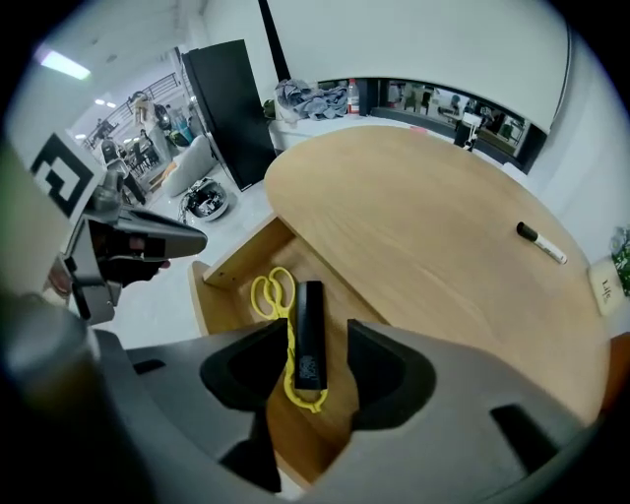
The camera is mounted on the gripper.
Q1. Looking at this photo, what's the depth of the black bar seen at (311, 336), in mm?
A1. 184 millimeters

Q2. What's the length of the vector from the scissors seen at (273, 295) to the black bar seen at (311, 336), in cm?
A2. 9.7 centimeters

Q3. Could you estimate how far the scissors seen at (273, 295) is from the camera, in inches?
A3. 9.6 inches

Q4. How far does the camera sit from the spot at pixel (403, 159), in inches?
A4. 8.6 inches

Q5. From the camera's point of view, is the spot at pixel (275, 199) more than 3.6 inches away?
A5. yes

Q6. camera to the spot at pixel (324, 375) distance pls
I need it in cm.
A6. 15.8 centimeters

